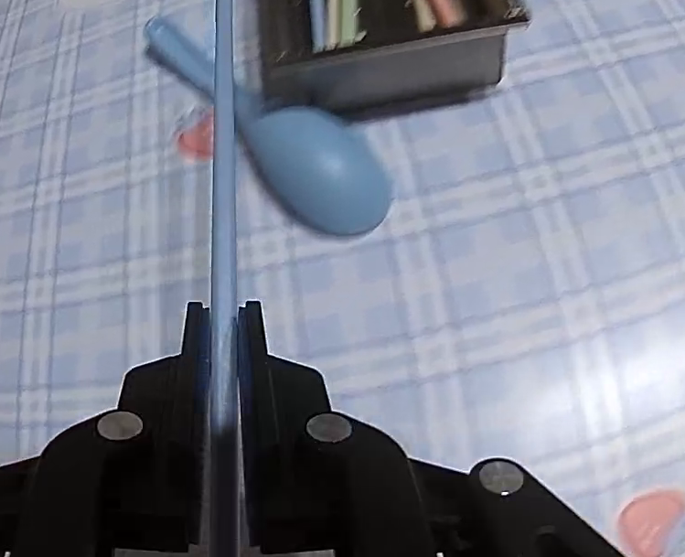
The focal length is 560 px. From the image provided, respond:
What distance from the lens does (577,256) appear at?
0.188 metres

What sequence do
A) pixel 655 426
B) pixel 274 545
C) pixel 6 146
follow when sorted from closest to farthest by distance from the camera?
pixel 274 545
pixel 655 426
pixel 6 146

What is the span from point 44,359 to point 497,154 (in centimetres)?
19.7

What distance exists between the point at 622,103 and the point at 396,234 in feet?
0.359

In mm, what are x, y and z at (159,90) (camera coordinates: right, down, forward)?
(-85, -88, 245)

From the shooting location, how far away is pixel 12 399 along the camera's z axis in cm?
20.2

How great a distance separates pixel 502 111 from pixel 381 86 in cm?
5.0

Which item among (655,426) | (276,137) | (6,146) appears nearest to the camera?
(655,426)

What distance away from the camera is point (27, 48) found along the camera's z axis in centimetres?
27.5

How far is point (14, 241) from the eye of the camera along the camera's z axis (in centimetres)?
22.9

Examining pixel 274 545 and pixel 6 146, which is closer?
pixel 274 545

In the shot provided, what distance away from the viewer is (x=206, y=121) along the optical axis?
0.233 meters

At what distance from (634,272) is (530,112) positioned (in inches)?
2.93

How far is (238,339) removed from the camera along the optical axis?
0.121 meters

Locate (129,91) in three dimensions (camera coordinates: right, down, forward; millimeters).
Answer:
(-102, -90, 248)

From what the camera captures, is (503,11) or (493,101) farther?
(493,101)

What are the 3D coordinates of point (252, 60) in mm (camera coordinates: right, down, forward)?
(-39, -99, 241)

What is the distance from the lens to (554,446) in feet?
0.555

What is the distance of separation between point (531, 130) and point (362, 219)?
7.6cm

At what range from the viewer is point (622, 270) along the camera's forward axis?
0.601 feet

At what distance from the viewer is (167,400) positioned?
9.0cm

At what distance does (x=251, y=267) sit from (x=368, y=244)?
44mm

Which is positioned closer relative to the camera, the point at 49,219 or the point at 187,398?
the point at 187,398
